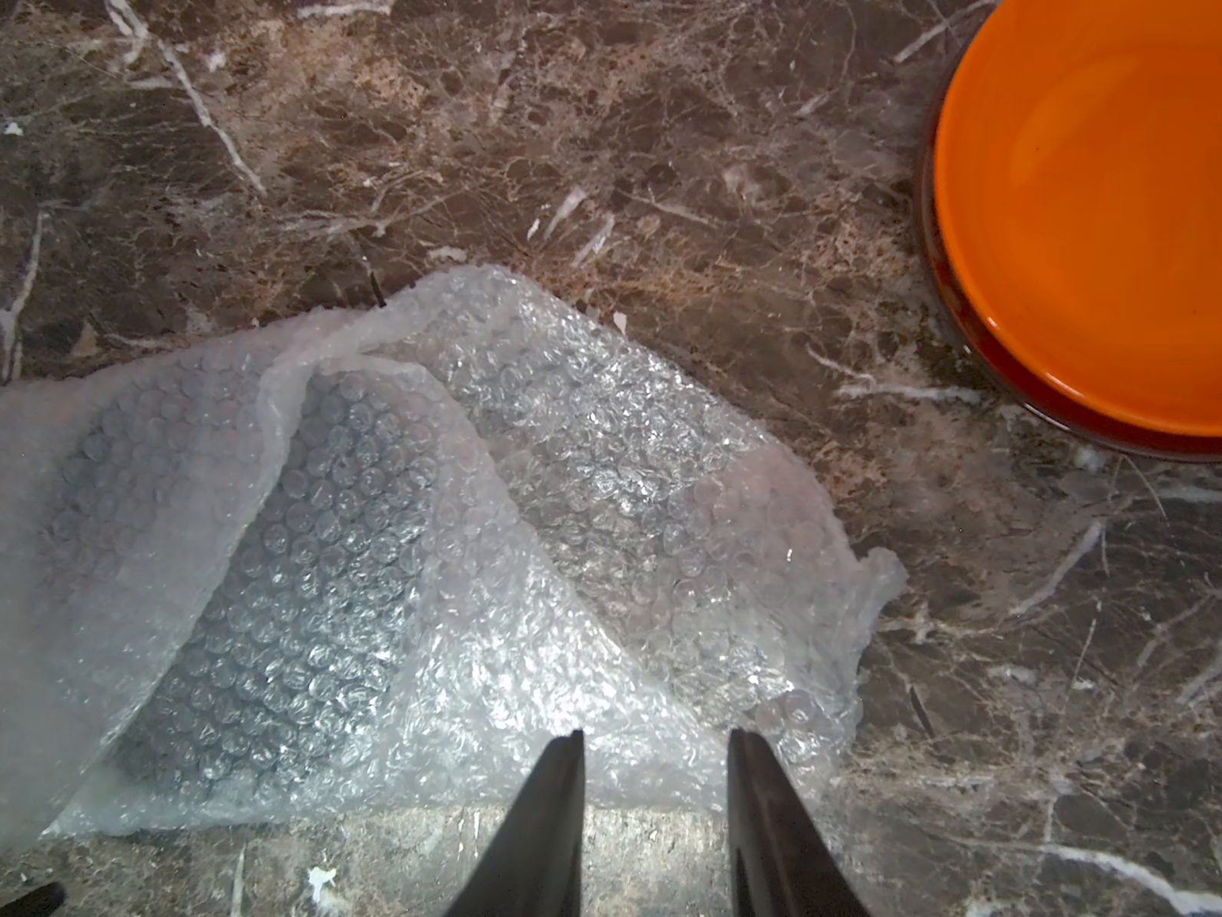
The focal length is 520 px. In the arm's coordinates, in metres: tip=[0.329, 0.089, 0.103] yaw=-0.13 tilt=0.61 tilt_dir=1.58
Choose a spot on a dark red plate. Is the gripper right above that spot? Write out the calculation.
Dark red plate: at (996, 367)
Where the gripper would land: (673, 662)
Error right in the picture ≈ 0.101 m
Error up in the picture ≈ 0.089 m
Picture right, in the arm's axes = (cos(yaw), sin(yaw)) = (cos(-0.13), sin(-0.13)) = (0.992, -0.130)
Picture up, in the arm's axes = (-sin(yaw), cos(yaw)) = (0.130, 0.992)
Move = error right × picture right + error up × picture up = 0.101 × (0.992, -0.130) + 0.089 × (0.130, 0.992) = (0.112, 0.075) m
New position = tip + move = (0.329, 0.089) + (0.112, 0.075) = (0.441, 0.164) m
Distance to move = √(0.112² + 0.075²) = 0.135 m
Lined up (within 0.02 m)? 0.135 ≥ 0.02, so no
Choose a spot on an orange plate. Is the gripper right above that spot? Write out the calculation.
Orange plate: at (1161, 216)
Where the gripper would land: (673, 662)
Error right in the picture ≈ 0.158 m
Error up in the picture ≈ 0.137 m
Picture right, in the arm's axes = (cos(yaw), sin(yaw)) = (cos(-0.13), sin(-0.13)) = (0.992, -0.130)
Picture up, in the arm's axes = (-sin(yaw), cos(yaw)) = (0.130, 0.992)
Move = error right × picture right + error up × picture up = 0.158 × (0.992, -0.130) + 0.137 × (0.130, 0.992) = (0.175, 0.115) m
New position = tip + move = (0.329, 0.089) + (0.175, 0.115) = (0.504, 0.204) m
Distance to move = √(0.175² + 0.115²) = 0.209 m
Lined up (within 0.02 m)? 0.209 ≥ 0.02, so no
